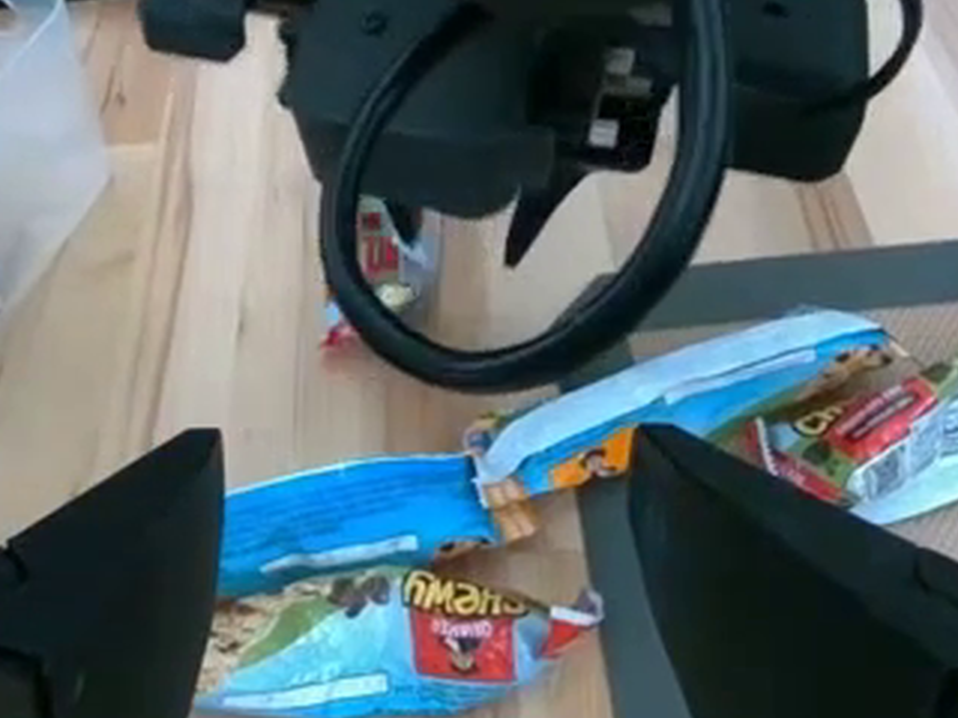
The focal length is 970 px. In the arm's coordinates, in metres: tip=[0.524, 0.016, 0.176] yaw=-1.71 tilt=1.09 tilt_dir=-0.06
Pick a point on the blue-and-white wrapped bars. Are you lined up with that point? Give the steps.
Blue-and-white wrapped bars: pixel (384, 605)
Going straight down, the gripper lands: below the picture
Gap right in the picture ≈ -0.023 m
Gap up in the picture ≈ 0.054 m
Picture right, in the arm's axes = (cos(yaw), sin(yaw)) = (cos(-1.71), sin(-1.71)) = (-0.139, -0.990)
Picture up, in the arm's axes = (-sin(yaw), cos(yaw)) = (0.990, -0.139)
Move = gap right × picture right + gap up × picture up = -0.023 × (-0.139, -0.990) + 0.054 × (0.990, -0.139) = (0.057, 0.015) m
Goal = tip + move = (0.524, 0.016) + (0.057, 0.015) = (0.581, 0.031) m
Length of the move = √(0.057² + 0.015²) = 0.059 m
Lined up (within 0.02 m)? 0.059 ≥ 0.02, so no
